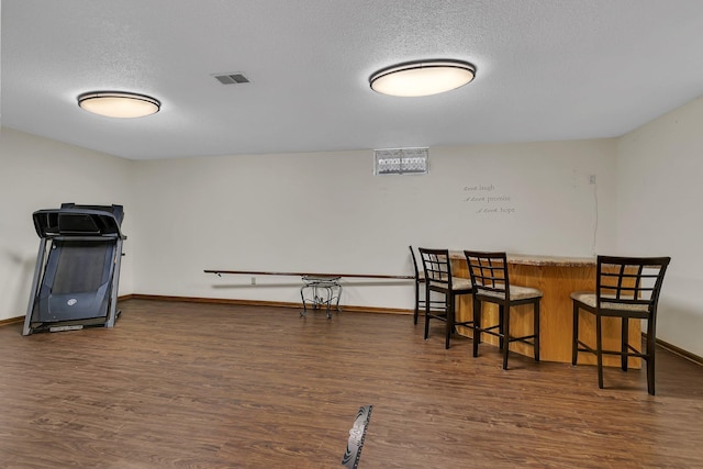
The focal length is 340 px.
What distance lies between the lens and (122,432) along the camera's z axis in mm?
2051

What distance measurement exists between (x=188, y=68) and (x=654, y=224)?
4.99 m

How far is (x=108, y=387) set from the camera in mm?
2623

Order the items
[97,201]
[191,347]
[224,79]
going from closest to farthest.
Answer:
1. [224,79]
2. [191,347]
3. [97,201]

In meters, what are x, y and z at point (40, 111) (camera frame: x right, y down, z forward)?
(-3.36, -1.33, 3.67)

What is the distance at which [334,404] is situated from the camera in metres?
2.38

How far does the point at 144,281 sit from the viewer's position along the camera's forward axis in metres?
6.11

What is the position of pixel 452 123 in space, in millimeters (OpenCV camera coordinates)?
(1190, -1313, 4031)

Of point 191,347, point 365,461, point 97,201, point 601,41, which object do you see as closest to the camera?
point 365,461

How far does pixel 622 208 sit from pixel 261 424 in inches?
195

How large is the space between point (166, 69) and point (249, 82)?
641 millimetres

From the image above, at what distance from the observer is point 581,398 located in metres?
2.49

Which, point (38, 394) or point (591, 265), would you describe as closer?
point (38, 394)

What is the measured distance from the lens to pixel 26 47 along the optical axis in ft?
7.79

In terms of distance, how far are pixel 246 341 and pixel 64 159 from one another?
13.1 ft

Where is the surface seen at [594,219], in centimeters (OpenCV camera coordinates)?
(329, -21, 461)

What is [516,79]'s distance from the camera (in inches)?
112

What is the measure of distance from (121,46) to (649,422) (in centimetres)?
431

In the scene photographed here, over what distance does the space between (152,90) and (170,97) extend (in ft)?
0.61

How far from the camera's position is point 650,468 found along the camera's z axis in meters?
1.75

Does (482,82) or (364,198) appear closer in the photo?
(482,82)

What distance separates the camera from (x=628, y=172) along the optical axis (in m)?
4.31

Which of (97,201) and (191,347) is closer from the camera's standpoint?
(191,347)
